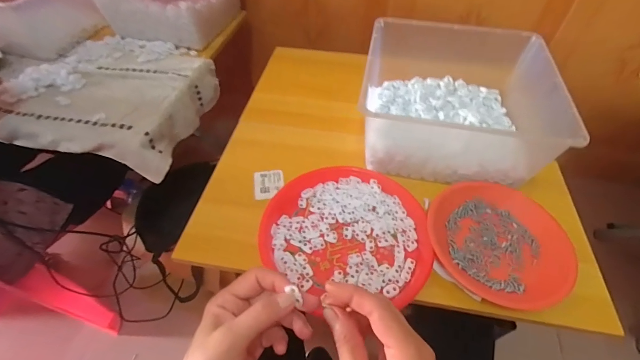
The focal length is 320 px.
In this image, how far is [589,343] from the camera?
2.670 feet

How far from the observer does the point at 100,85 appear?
683 mm

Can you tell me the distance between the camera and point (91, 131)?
0.61 metres

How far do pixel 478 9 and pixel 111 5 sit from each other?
878mm

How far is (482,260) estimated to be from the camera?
45.4 cm

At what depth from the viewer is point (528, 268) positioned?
445 millimetres

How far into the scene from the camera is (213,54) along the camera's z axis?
797 mm

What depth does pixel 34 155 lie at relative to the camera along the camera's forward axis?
77.2 centimetres

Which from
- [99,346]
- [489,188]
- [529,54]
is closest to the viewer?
[489,188]

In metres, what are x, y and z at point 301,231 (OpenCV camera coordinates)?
(-0.027, 0.076, 0.478)

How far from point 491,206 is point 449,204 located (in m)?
0.08

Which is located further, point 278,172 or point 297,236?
point 278,172

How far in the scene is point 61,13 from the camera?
71.3cm

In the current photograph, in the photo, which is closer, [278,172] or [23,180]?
[278,172]

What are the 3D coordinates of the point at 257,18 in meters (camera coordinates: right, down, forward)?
(-0.185, -0.476, 0.956)

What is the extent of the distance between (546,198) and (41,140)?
0.92 m

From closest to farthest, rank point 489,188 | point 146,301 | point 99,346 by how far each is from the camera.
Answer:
1. point 489,188
2. point 99,346
3. point 146,301

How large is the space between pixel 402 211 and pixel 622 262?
87.9 cm

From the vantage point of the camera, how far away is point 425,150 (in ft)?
1.76

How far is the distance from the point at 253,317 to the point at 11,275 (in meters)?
0.63

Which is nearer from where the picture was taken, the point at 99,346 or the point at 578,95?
the point at 99,346

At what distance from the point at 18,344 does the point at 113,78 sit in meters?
0.57

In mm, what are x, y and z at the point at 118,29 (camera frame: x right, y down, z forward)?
(-471, -352, 756)
